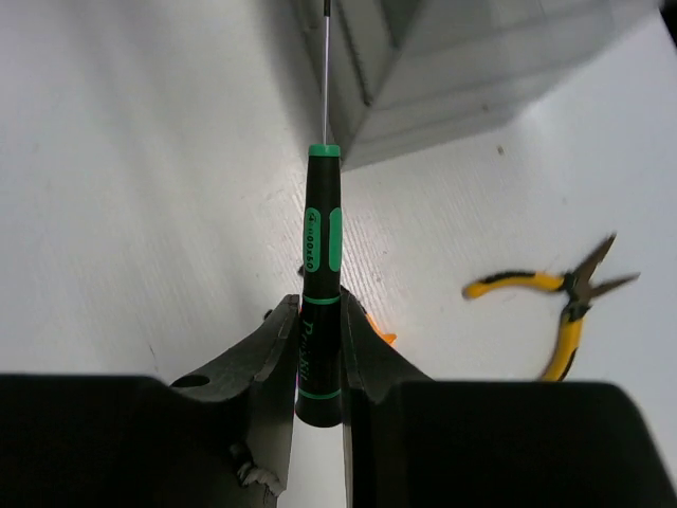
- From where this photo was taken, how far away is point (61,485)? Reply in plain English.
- That's 1.1 inches.
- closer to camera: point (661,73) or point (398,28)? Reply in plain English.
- Closer: point (398,28)
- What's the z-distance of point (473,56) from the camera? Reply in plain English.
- Approximately 8.1 inches.
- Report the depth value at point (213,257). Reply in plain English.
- It's 12.2 inches away.
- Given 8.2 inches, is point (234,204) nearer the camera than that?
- No
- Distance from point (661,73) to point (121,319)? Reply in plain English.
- About 20.5 inches, straight-line.
